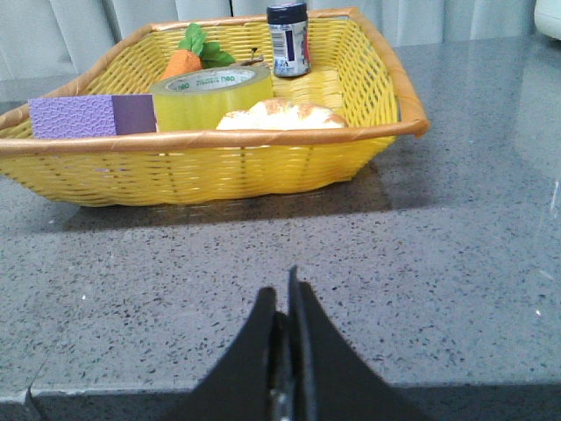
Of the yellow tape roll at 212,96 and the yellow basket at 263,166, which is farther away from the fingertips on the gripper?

The yellow tape roll.

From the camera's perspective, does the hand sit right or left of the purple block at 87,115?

Right.

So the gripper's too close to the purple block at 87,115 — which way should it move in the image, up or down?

Down.

